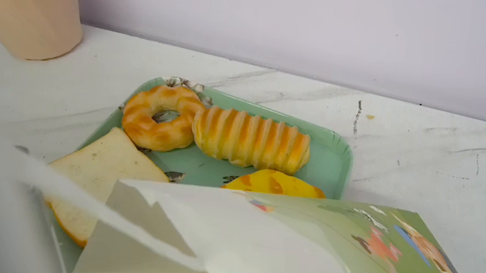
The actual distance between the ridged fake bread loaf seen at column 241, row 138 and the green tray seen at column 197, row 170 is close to 7 centimeters.
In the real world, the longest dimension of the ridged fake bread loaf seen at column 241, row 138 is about 14 centimeters.
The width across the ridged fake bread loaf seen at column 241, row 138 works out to 6 centimeters.
